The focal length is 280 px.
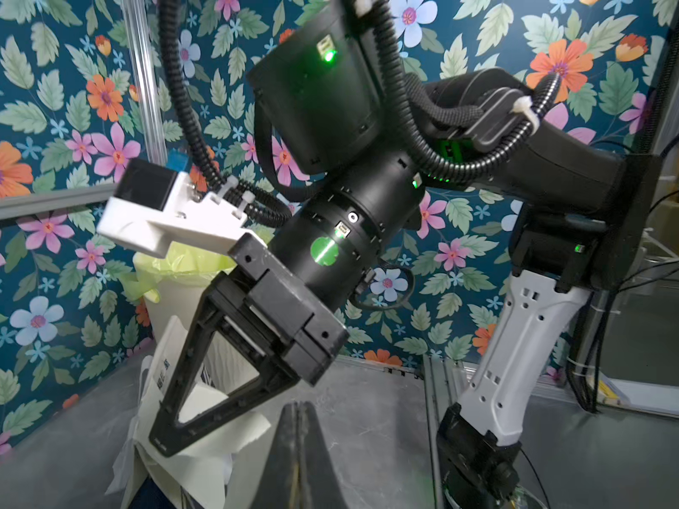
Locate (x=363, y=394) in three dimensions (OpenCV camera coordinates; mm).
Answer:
(47, 292, 644)

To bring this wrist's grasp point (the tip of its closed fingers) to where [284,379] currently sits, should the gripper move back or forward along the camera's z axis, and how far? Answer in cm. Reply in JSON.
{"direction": "forward", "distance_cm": 4.2}

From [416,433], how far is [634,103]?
2.382 ft

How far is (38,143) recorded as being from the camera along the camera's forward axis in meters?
0.462

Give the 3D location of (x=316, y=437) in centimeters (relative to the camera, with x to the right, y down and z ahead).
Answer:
(-0.6, 4.5, 7.5)

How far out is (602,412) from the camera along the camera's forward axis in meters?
0.660

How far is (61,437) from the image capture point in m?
0.467

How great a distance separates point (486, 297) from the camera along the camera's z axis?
0.702m

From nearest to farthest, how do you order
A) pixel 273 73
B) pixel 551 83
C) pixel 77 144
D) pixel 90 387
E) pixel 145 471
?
pixel 273 73
pixel 551 83
pixel 145 471
pixel 77 144
pixel 90 387

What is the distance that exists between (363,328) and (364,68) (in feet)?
2.281

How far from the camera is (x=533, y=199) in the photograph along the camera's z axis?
0.850 feet

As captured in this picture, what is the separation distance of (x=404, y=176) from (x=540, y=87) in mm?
111

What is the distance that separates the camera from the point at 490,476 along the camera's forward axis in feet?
1.210

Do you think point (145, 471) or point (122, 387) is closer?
point (145, 471)

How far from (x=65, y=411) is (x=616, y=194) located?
36.03 inches

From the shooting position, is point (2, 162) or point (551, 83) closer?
point (551, 83)

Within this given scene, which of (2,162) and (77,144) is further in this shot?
(77,144)

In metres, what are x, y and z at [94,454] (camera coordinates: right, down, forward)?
(-0.434, 0.333, 0.448)

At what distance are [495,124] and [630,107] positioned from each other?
57.1 cm

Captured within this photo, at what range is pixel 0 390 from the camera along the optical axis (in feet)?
1.393

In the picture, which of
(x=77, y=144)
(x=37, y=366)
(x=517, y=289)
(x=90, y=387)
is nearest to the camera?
(x=517, y=289)

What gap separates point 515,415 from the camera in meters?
0.365

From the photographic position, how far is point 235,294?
5.35 inches

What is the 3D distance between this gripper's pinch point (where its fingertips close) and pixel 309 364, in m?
0.034

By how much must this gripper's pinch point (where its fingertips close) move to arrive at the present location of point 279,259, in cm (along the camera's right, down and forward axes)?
(-2.1, -4.8, 5.8)

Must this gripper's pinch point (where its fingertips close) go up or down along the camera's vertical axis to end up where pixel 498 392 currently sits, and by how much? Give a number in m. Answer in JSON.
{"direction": "down", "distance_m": 0.102}
